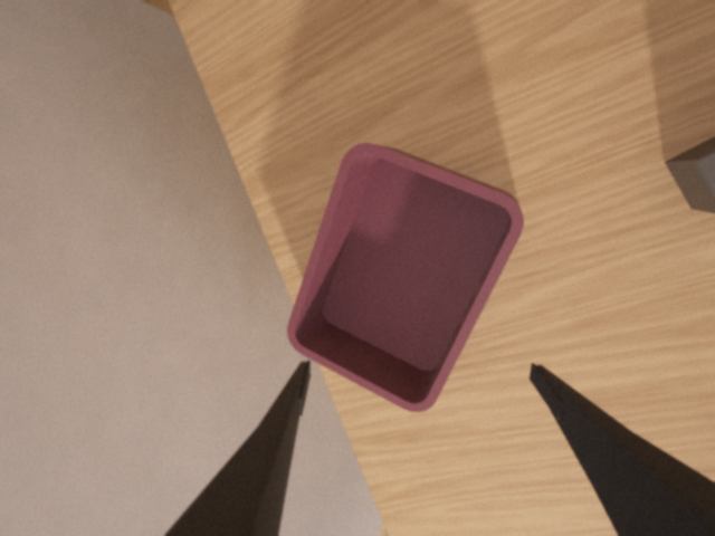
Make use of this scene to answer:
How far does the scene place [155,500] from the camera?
0.432 m

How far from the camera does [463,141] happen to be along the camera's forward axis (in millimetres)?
261

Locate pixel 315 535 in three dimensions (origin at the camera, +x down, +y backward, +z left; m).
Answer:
(0.415, -0.635, 0.065)

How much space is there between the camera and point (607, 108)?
23.3cm

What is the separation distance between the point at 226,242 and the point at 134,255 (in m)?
0.173

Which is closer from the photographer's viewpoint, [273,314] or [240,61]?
[240,61]

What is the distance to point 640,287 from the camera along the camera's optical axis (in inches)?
9.71

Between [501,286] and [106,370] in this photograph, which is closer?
[501,286]

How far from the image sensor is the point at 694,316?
0.241 metres

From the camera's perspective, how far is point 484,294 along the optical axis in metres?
0.229

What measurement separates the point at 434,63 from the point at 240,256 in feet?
1.654

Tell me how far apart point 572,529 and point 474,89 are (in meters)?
0.312

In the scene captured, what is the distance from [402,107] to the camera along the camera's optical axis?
269mm

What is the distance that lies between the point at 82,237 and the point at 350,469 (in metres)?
0.603

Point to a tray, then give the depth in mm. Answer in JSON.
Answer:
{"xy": [401, 273], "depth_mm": 291}

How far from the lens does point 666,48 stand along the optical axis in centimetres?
21.8

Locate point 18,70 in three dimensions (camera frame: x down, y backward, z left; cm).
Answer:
(-21.4, -44.5, 36.9)

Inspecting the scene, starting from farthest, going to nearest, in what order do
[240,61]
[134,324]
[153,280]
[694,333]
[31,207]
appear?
1. [153,280]
2. [134,324]
3. [31,207]
4. [240,61]
5. [694,333]
